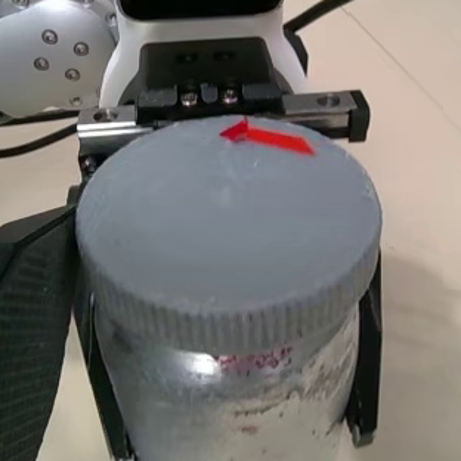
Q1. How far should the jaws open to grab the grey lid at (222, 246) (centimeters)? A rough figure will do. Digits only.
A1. 5

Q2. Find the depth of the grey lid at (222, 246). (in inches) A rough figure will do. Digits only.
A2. 3

